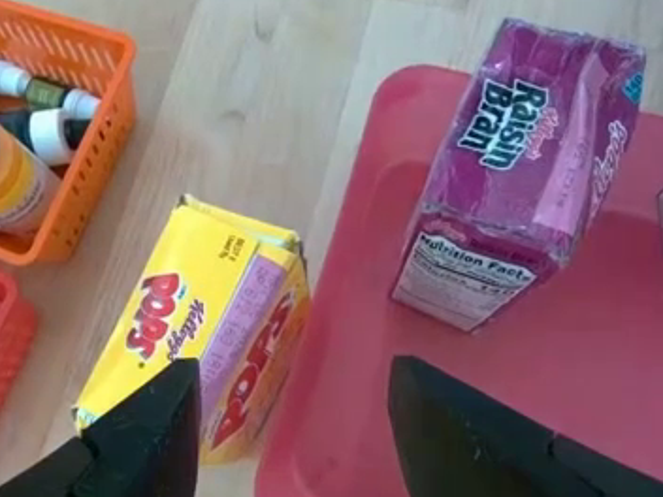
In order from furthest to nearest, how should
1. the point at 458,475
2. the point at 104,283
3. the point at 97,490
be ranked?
the point at 104,283 > the point at 458,475 > the point at 97,490

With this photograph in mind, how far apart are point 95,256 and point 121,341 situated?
0.485 ft

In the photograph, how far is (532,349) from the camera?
28.4cm

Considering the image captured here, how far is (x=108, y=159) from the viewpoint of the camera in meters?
0.29

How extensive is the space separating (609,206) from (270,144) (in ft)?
0.53

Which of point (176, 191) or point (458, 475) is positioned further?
point (176, 191)

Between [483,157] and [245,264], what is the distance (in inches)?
2.89

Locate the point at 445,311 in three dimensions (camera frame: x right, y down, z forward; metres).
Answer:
(0.045, 0.026, 0.260)

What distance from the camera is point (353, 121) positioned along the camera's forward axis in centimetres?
31.3

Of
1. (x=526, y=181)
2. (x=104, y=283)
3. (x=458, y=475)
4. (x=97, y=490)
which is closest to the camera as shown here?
(x=97, y=490)

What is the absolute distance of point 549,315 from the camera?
28.8 centimetres

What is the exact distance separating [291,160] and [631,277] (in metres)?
0.16

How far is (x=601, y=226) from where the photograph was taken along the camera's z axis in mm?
300

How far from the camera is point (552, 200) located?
17.4cm

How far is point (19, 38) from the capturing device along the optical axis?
0.930ft

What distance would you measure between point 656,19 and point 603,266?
130 mm

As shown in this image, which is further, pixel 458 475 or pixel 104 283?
pixel 104 283

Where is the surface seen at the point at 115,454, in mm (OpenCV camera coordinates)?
(-24, 23, 66)

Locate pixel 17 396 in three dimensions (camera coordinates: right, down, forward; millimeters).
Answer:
(-151, 72, 273)

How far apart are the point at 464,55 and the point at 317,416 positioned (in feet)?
0.63

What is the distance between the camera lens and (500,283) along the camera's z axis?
7.94 inches

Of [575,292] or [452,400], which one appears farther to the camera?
[575,292]

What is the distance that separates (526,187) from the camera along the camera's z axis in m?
0.18
